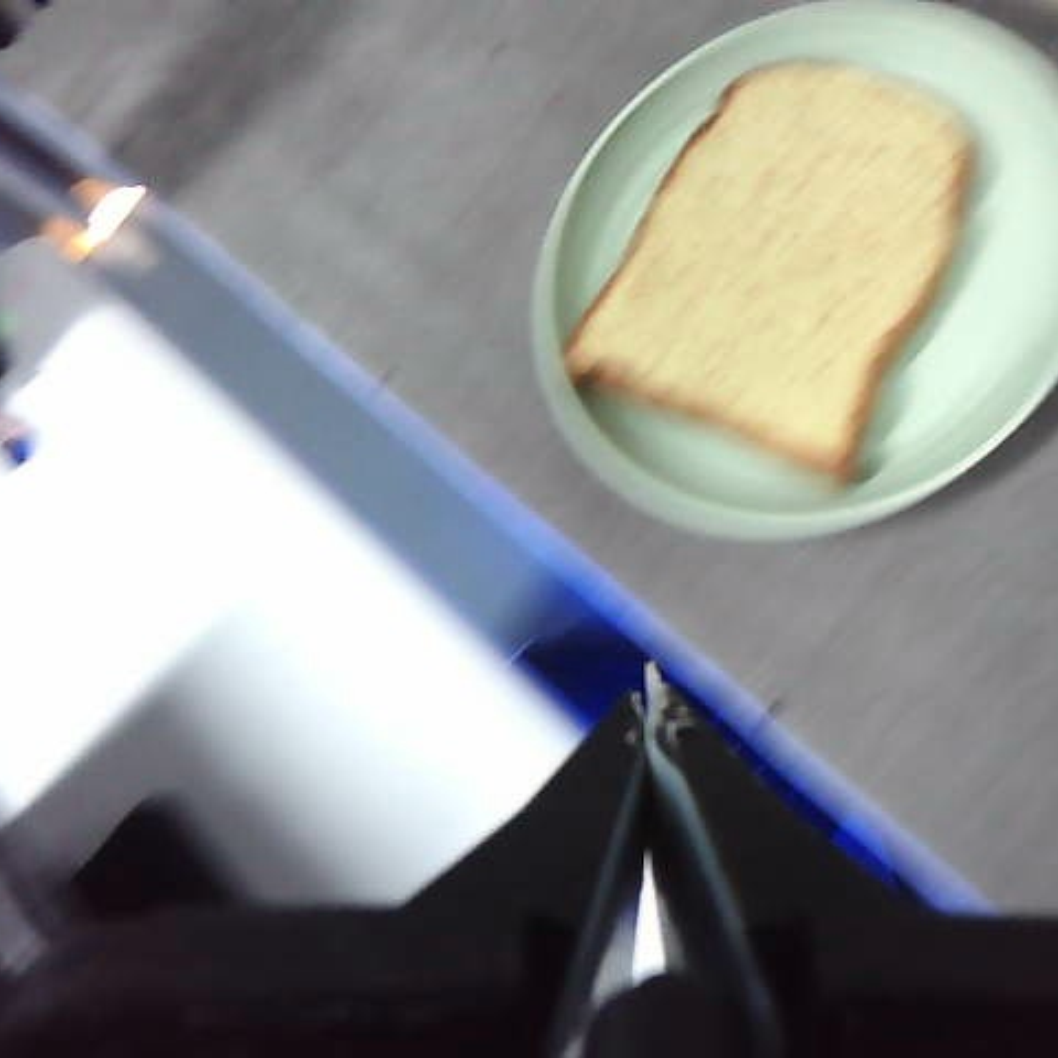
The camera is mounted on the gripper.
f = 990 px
- the bread located at (774, 281) measured width: 111 millimetres
- direct distance the mint-green plate located at (1010, 318)–the bread located at (774, 281): 82 millimetres
- the bread located at (774, 281) distance from lens: 357 millimetres
